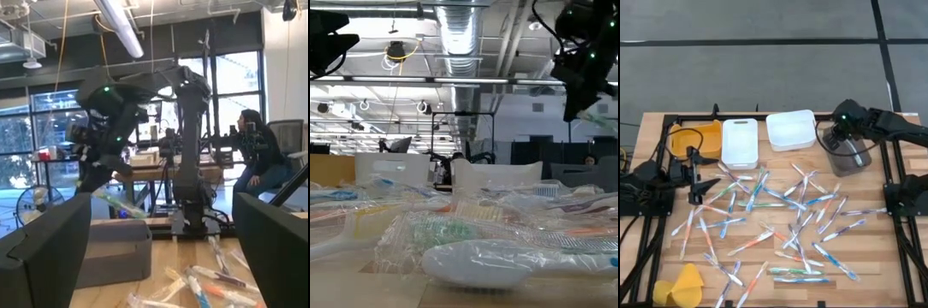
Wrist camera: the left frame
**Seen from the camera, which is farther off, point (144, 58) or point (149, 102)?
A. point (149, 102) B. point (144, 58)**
B. point (144, 58)

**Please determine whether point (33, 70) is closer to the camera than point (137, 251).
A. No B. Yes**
A. No

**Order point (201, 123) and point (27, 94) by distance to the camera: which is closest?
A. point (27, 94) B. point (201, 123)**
B. point (201, 123)

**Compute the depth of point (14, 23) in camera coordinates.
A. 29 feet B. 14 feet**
B. 14 feet

